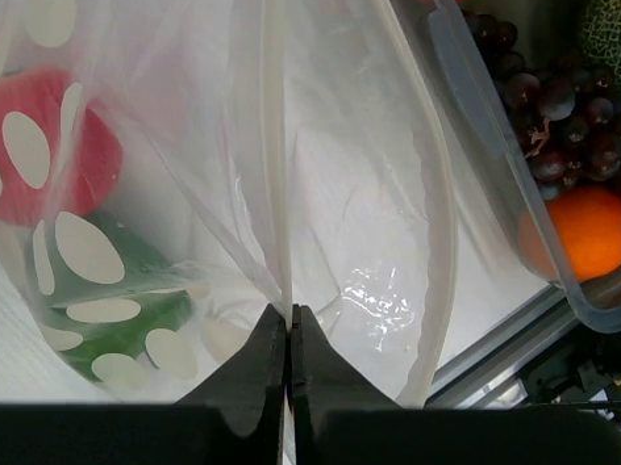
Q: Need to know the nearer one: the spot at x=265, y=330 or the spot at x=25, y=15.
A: The spot at x=265, y=330
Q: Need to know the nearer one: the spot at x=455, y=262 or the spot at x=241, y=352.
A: The spot at x=241, y=352
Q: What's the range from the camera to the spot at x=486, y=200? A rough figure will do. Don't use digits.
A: Forty-one centimetres
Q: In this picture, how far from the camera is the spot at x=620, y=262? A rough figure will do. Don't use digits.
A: Thirty-eight centimetres
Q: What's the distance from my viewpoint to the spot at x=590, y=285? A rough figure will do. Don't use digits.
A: Thirty-seven centimetres
